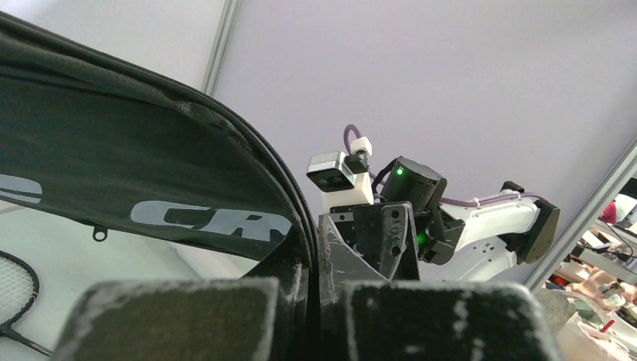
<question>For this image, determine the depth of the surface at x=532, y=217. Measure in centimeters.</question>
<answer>51.0 centimeters.</answer>
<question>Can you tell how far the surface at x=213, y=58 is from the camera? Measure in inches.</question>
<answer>36.7 inches.</answer>
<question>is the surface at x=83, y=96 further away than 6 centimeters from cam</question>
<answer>Yes.</answer>
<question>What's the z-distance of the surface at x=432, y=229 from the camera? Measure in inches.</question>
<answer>16.0 inches.</answer>
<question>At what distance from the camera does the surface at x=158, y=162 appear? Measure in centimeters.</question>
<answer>11.8 centimeters.</answer>
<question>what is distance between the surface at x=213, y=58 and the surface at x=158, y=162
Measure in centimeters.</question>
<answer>92.2 centimeters.</answer>
